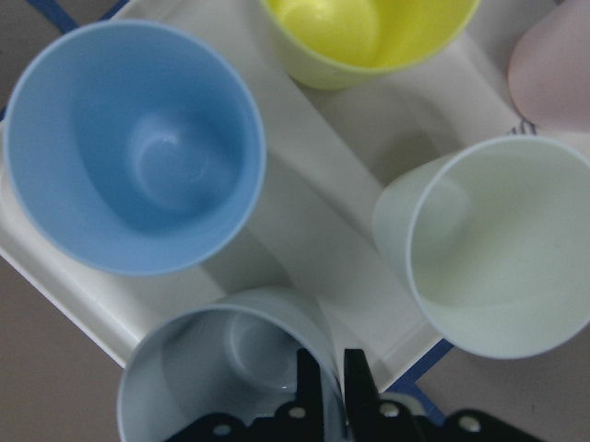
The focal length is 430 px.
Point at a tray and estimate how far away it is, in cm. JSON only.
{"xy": [338, 145], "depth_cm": 21.5}
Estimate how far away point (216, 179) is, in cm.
20.5
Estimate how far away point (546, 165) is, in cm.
15.4
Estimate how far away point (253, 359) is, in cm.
22.2
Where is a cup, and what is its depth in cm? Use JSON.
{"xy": [135, 154], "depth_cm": 19.6}
